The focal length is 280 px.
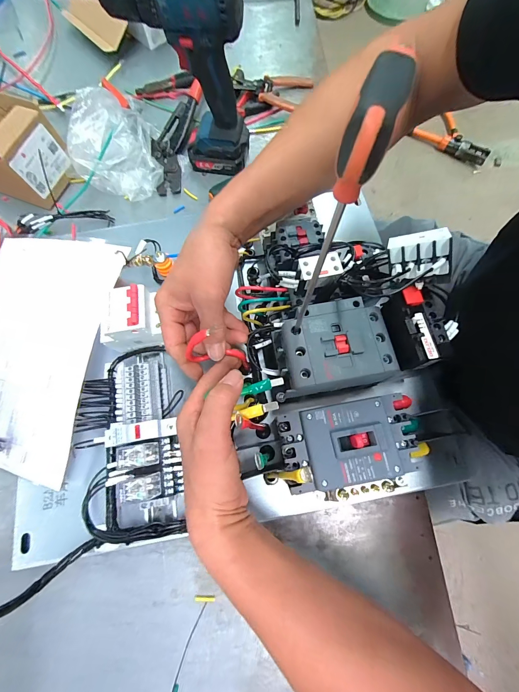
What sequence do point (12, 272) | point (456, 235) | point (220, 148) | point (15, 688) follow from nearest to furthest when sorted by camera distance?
point (15, 688)
point (12, 272)
point (220, 148)
point (456, 235)

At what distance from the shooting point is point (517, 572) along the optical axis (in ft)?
2.639

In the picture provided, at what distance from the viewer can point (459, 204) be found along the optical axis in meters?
1.322

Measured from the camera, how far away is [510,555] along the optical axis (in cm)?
81.6

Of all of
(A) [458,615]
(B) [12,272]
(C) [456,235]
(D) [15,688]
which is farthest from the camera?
(A) [458,615]

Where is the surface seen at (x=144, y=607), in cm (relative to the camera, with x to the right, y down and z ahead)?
(-12.2, 27.7, 30.1)

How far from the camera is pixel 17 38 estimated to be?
1.965ft

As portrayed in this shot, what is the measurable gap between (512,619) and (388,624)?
986 mm

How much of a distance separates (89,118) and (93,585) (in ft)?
1.997

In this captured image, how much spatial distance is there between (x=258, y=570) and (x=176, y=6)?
1.742 feet

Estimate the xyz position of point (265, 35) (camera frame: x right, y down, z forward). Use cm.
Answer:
(1.3, -63.1, 57.6)

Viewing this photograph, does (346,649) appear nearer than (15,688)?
Yes

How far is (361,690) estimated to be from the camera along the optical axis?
0.572 ft

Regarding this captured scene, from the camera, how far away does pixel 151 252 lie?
1.256 feet

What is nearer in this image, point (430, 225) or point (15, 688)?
point (15, 688)

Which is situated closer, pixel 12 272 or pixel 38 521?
pixel 38 521

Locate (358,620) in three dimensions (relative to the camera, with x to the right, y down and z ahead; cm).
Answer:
(7.1, 19.6, 20.2)

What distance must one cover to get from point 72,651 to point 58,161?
2.068ft

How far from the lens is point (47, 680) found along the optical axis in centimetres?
28.8

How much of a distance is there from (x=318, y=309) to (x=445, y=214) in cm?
149.3

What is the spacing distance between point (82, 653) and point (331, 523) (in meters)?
0.293

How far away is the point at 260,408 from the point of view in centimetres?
24.3

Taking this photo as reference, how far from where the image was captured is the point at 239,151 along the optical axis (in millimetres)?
440
